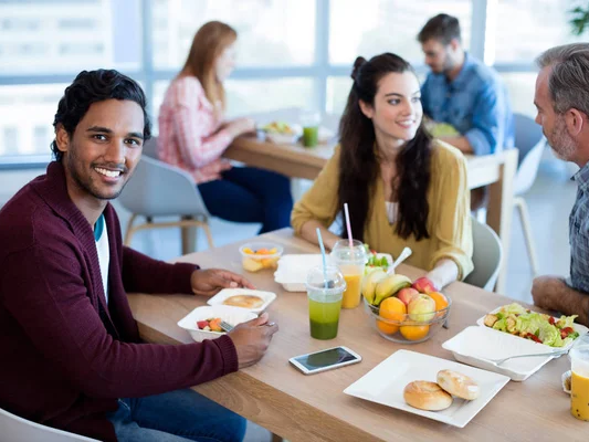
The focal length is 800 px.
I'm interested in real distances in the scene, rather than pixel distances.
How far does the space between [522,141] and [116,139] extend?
2960mm

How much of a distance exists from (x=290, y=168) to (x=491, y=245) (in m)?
1.48

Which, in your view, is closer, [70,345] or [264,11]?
[70,345]

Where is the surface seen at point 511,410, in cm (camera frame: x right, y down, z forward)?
(39, 34, 143)

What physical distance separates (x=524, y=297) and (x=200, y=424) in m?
2.30

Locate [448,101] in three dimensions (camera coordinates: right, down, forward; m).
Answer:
(0.76, -0.60, 3.97)

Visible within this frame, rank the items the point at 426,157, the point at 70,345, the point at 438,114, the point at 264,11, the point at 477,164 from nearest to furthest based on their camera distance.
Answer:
the point at 70,345 < the point at 426,157 < the point at 477,164 < the point at 438,114 < the point at 264,11

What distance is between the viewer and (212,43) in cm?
375

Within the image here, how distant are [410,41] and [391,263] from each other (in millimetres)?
4058

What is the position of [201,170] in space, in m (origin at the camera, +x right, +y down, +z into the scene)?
(-0.44, -0.24, 3.81)

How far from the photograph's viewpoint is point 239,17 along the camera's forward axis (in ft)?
17.8

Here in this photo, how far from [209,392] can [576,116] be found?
3.28ft

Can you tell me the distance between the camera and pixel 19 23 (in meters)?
4.98

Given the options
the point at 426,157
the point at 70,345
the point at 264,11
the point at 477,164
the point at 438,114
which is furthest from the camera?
the point at 264,11

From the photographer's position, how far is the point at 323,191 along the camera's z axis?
2.52 meters

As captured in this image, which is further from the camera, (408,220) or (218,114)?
(218,114)

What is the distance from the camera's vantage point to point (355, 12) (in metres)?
5.66

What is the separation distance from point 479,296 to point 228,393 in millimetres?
689

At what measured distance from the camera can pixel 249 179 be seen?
3.90 meters

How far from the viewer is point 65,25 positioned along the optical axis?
5058 millimetres

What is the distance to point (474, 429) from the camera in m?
1.37

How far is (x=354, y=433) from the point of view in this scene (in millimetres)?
1388

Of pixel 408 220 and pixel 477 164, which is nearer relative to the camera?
pixel 408 220
